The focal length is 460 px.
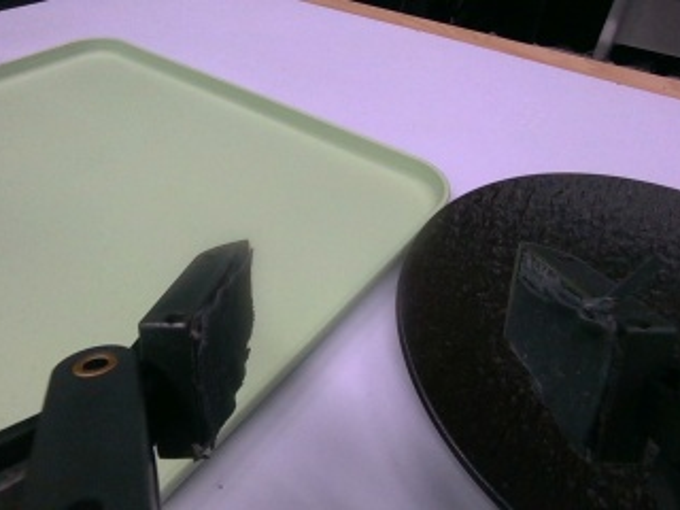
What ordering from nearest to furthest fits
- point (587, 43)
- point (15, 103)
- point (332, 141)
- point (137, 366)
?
point (137, 366) < point (332, 141) < point (15, 103) < point (587, 43)

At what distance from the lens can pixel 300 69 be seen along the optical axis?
40.6 cm

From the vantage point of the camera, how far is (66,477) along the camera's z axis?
0.163 feet

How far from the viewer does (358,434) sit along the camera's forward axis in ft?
0.565

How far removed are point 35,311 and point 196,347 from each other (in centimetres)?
18.3

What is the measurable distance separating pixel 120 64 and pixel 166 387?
1.368 ft

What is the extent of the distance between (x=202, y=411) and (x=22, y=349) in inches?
6.64

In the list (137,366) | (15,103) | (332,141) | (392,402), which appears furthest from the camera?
(15,103)

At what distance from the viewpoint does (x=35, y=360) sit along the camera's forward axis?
0.629 ft

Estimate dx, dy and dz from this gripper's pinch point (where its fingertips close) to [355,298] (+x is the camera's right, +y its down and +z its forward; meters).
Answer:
(0.000, 0.011, 0.097)

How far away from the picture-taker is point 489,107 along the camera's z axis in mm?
355

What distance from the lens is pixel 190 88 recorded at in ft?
1.210

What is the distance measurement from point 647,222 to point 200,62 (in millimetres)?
372

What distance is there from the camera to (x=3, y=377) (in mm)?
186

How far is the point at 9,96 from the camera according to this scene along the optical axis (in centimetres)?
36.4

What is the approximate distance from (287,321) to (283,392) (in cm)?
3.3

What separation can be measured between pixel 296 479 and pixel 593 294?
4.88 inches

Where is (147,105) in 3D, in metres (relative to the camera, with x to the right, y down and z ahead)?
(-0.147, -0.115, 0.350)

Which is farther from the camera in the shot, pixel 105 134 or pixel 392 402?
pixel 105 134

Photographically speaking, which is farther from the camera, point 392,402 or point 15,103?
point 15,103

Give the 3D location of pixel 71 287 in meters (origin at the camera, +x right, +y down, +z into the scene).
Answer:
(-0.130, 0.016, 0.220)

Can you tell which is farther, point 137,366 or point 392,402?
point 392,402

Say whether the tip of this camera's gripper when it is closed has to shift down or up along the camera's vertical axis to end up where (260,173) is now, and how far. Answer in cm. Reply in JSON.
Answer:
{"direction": "up", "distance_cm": 5.9}

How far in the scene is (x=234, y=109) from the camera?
343mm

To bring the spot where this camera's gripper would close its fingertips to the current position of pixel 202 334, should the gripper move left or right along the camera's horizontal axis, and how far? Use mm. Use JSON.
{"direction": "left", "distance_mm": 29}

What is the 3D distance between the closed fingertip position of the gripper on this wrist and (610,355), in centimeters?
5.5

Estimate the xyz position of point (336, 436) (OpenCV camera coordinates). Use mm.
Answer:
(-1, 68, 172)
